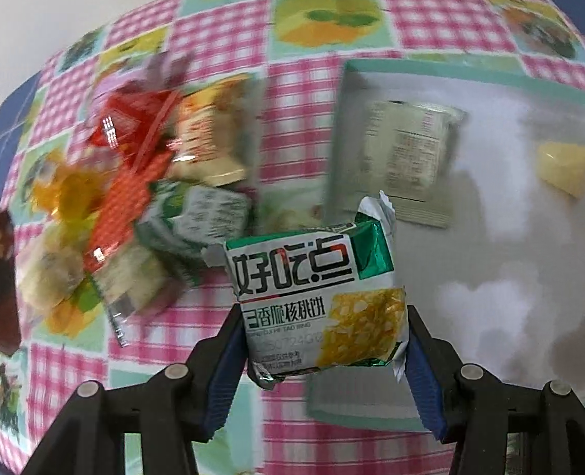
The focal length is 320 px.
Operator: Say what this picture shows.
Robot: A gripper is holding a small wrapped packet between a heap of similar packets and an open pale container on a patterned cloth.
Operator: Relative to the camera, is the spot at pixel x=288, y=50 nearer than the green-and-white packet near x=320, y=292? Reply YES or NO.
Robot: NO
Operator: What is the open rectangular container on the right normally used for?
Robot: Holding or storing things
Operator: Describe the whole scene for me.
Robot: A pair of black gripper fingers holds a shiny packet above a patterned tablecloth. A pile of small wrapped packets in several colours lies on the left, and an open pale container with a couple of items in it sits on the right.
